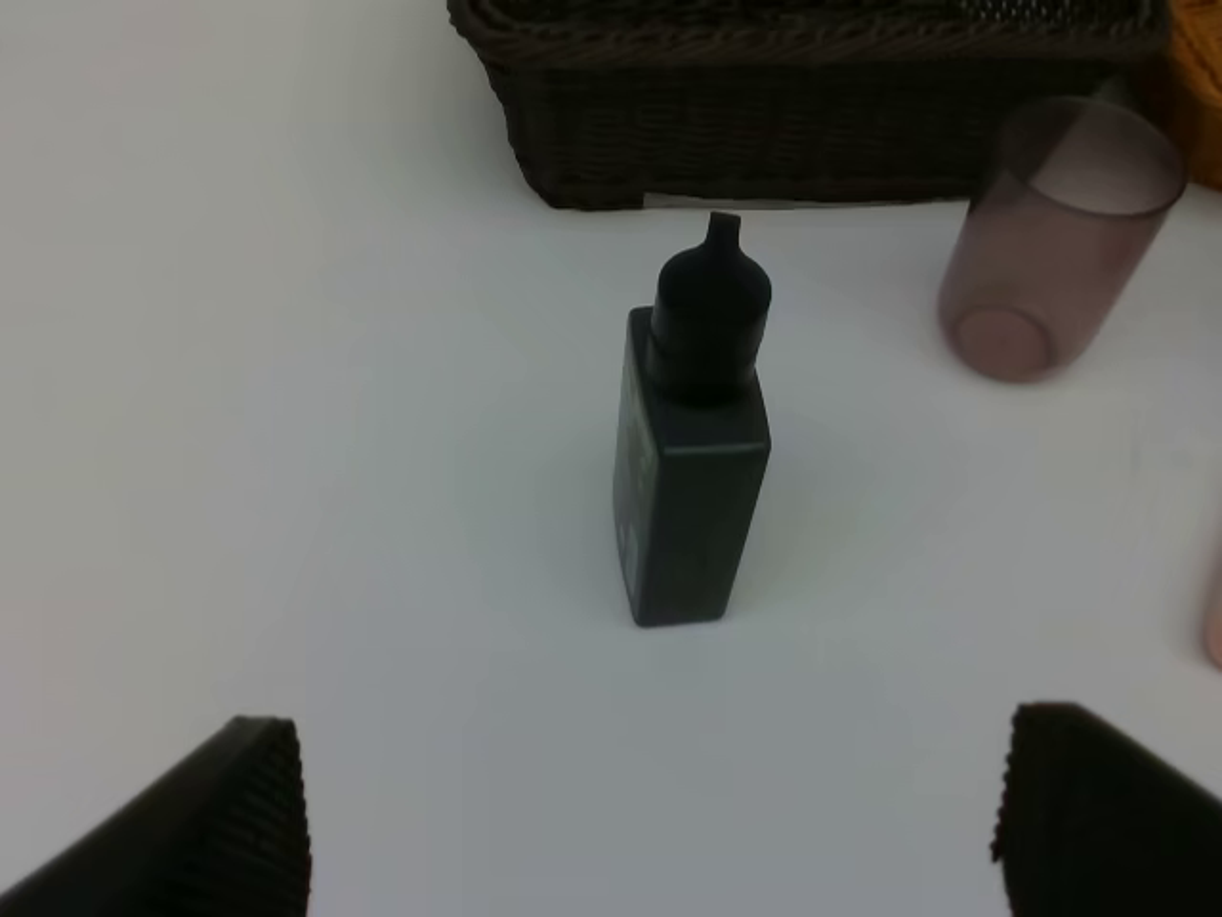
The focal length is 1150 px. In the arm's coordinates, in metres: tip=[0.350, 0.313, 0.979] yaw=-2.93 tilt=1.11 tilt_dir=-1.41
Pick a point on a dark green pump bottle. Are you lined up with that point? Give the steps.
Dark green pump bottle: pixel (692, 461)
Going straight down, the gripper lands: below the picture
Gap right in the picture ≈ 0.031 m
Gap up in the picture ≈ 0.157 m
Picture right, in the arm's axes = (cos(yaw), sin(yaw)) = (cos(-2.93), sin(-2.93)) = (-0.978, -0.210)
Picture up, in the arm's axes = (-sin(yaw), cos(yaw)) = (0.210, -0.978)
Move = gap right × picture right + gap up × picture up = 0.031 × (-0.978, -0.210) + 0.157 × (0.210, -0.978) = (0.003, -0.160) m
New position = tip + move = (0.350, 0.313) + (0.003, -0.160) = (0.353, 0.153) m
Length of the move = √(0.003² + (-0.160)²) = 0.160 m
Lined up (within 0.02 m)? 0.160 ≥ 0.02, so no
